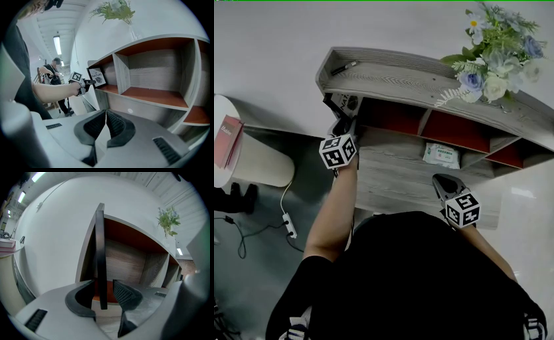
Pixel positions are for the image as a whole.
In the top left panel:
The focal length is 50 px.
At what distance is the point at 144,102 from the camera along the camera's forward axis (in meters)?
0.158

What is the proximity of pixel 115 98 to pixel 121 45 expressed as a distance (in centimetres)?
45.4

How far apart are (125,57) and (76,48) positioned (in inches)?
55.54

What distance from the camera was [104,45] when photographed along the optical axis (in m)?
0.380

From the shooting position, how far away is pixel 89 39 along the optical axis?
52.0cm

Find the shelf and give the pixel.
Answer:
[154,95]

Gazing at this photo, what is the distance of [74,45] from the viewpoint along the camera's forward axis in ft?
3.679

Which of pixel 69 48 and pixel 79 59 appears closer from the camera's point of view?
pixel 79 59

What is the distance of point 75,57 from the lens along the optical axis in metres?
1.319

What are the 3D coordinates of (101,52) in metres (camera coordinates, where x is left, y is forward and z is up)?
(0.036, 0.437, 0.317)

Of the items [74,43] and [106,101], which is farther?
[74,43]

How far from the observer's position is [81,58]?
917 millimetres

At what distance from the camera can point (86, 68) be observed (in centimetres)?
86.4

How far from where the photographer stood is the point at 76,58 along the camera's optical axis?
1253mm

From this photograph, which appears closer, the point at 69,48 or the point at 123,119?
the point at 123,119

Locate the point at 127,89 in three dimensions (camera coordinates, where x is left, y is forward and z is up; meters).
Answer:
(-0.133, 0.280, -0.034)

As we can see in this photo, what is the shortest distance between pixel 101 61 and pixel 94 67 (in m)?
0.168

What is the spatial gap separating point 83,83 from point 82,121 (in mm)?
285
